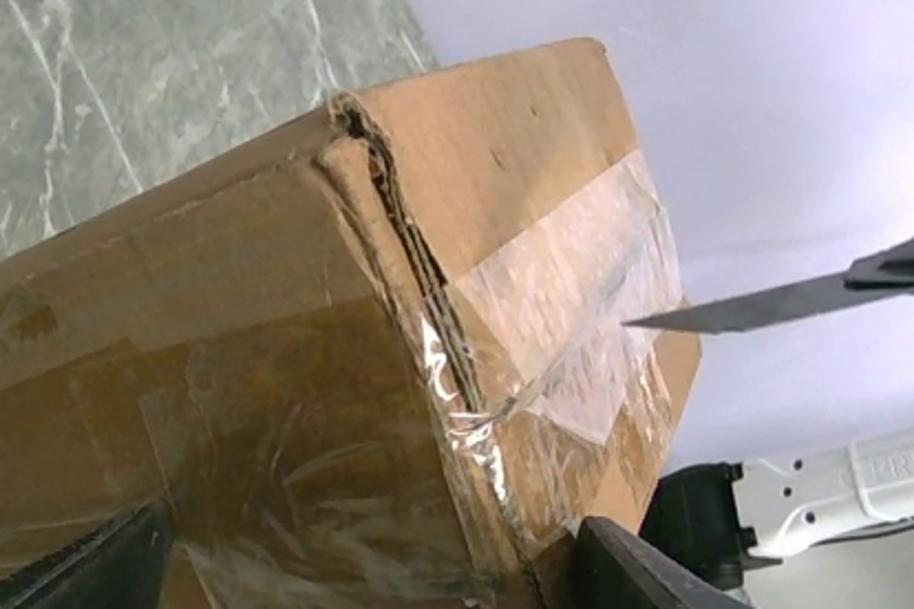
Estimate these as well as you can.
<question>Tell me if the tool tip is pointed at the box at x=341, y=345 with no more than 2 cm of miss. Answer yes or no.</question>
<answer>no</answer>
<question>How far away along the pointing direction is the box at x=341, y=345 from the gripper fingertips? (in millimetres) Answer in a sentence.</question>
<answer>Projected onto the approach axis, the distance from the fingertips to the box at x=341, y=345 comes to 7 mm.</answer>
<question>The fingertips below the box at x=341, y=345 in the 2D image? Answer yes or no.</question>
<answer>Yes.</answer>
